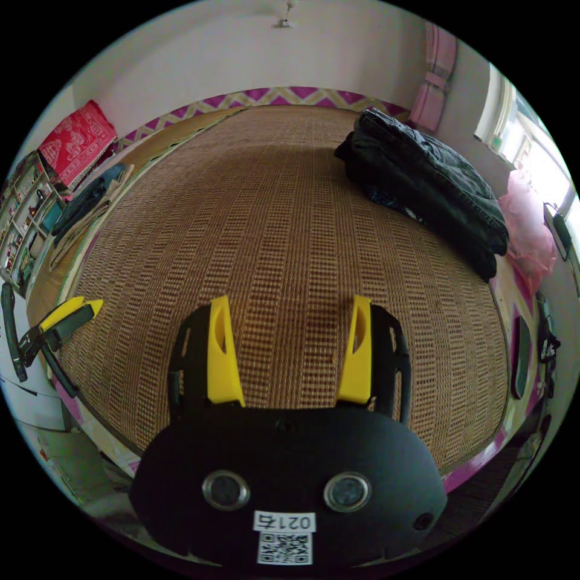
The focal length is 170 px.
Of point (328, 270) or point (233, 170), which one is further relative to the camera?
point (233, 170)

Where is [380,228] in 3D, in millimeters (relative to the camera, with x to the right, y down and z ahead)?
(130, -97, 219)

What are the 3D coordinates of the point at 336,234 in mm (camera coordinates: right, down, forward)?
(58, -78, 207)

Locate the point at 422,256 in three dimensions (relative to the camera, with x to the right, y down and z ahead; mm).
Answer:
(186, -55, 199)

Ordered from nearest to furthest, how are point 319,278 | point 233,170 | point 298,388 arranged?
point 298,388 → point 319,278 → point 233,170

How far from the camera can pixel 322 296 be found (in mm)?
172

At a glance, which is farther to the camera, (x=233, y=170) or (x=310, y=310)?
(x=233, y=170)

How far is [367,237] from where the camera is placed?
0.210 metres

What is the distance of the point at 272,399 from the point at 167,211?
1.126 ft

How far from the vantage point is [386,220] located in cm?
22.7

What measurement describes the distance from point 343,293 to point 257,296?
0.089 metres

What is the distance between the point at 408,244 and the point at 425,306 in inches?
3.75

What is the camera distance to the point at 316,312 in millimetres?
164

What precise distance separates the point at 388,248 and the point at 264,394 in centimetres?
22.2

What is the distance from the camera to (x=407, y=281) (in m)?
0.180

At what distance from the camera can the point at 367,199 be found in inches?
9.72

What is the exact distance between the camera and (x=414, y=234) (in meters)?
0.218

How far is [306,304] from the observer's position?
16.8 centimetres

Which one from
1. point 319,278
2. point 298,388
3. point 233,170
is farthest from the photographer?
point 233,170

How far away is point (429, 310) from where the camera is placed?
0.163 m

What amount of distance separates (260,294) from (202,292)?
67 mm

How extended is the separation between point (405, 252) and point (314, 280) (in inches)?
5.49
